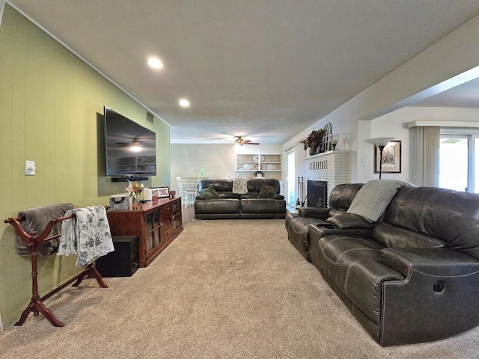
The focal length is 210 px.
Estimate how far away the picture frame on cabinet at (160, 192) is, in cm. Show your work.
Endpoints: (152, 193), (169, 191)
Actual span: about 32.0 cm
Span in the image = sqrt((169 - 152)^2 + (193 - 191)^2) = 17 px
Distance = focal length * actual span / span in the image = 210 * 32.0 / 17 = 395.3 cm
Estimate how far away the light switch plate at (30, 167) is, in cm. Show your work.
Endpoints: (30, 160), (30, 175)
Actual span: about 12.6 cm
Span in the image = 175 - 160 = 15 px
Distance = focal length * actual span / span in the image = 210 * 12.6 / 15 = 176.4 cm
